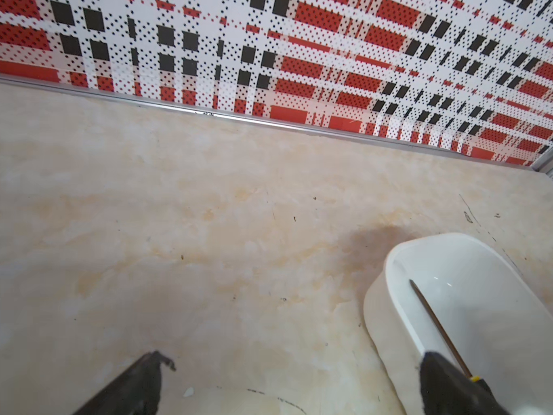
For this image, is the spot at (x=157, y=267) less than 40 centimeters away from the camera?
yes

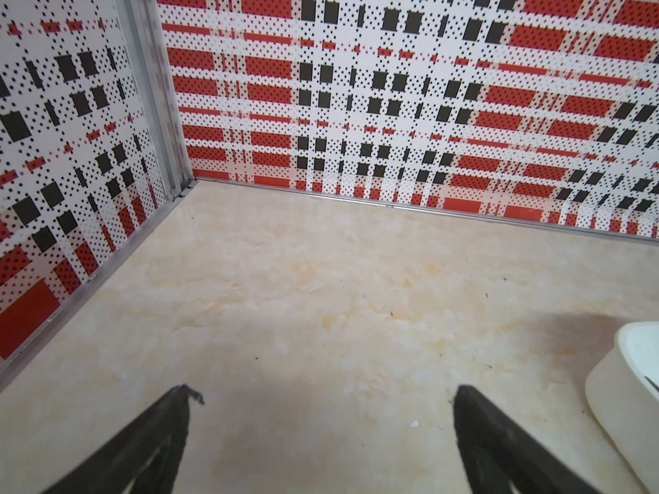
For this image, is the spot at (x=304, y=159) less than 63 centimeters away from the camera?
yes

